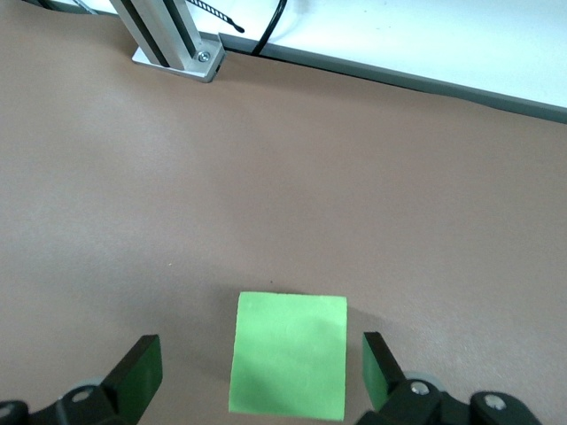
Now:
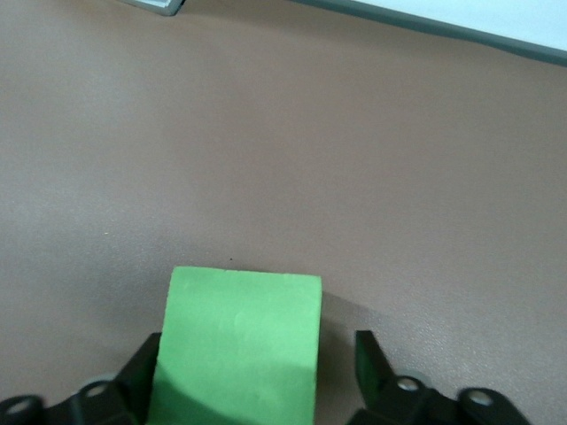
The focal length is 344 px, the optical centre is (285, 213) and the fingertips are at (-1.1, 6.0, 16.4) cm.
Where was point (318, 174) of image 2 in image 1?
[336, 211]
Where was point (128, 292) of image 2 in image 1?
[192, 311]
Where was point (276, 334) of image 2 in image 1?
[317, 339]
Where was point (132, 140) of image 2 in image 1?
[184, 187]
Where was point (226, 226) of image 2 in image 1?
[266, 255]
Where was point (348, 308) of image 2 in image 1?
[366, 317]
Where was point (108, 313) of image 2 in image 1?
[177, 329]
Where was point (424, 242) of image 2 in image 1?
[423, 262]
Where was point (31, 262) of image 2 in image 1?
[112, 289]
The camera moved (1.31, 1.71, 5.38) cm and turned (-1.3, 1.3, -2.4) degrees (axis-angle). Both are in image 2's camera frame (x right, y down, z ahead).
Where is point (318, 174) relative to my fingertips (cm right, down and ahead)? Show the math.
In image 1: (336, 211)
Lens distortion: small
Corrected for the turn = (336, 211) rotated by (1.3, -1.3, 2.4) degrees = (328, 205)
Shift in y = 205 - 174 = 31 px
Pixels from centre = 205 - 213 = -8 px
Depth = (focal length * move down - pixels from centre * move ahead) / shift = (344 * 1.71 - (-8) * 5.38) / 31 = (588.24 - (-43.04)) / 31 = 631.28 / 31 = 20.4 cm
Right of the camera = (x - centre x) * depth / focal length = (318 - 285) * 20.4 / 344 = 2.0 cm
Down from the camera = (y - centre y) * depth / focal length = (174 - 213) * 20.4 / 344 = -2.3 cm
Offset = (right, down, depth) - fingertips = (2.0, -2.3, 20.4) - (-1.1, 6.0, 16.4) = (3.1, -8.3, 4.0) cm
If I closed now, would that point be between the fingertips? no
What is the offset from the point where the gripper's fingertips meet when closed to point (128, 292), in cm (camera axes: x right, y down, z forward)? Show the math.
In image 1: (192, 311)
Lens distortion: small
Corrected for the turn = (192, 311) rotated by (1.3, -1.3, 2.4) degrees = (180, 299)
Shift in x = 180 - 128 = 52 px
Pixels from centre = 180 - 285 = -105 px
Depth = (focal length * move right - pixels from centre * move ahead) / shift = (344 * 1.31 - (-105) * 5.38) / 52 = (450.64 - (-564.9)) / 52 = 1015.54 / 52 = 19.5 cm
Right of the camera = (x - centre x) * depth / focal length = (128 - 285) * 19.5 / 344 = -8.9 cm
Down from the camera = (y - centre y) * depth / focal length = (292 - 213) * 19.5 / 344 = 4.5 cm
Offset = (right, down, depth) - fingertips = (-8.9, 4.5, 19.5) - (-1.1, 6.0, 16.4) = (-7.8, -1.5, 3.1) cm
If I closed now, would that point be between the fingertips? no
